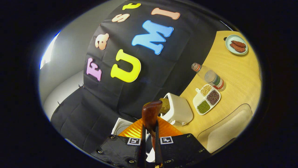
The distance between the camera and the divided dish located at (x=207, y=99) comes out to three hundred seventeen millimetres.
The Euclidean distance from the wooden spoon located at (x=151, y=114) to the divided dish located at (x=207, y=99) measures three hundred eighty-eight millimetres.
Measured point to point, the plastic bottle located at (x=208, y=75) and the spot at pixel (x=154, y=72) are four hundred seventy-eight millimetres apart.
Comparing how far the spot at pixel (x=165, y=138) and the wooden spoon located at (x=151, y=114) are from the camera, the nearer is the spot at pixel (x=165, y=138).
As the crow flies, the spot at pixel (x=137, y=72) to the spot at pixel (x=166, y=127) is six hundred twenty-five millimetres.
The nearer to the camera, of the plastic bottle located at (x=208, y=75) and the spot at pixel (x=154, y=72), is the plastic bottle located at (x=208, y=75).
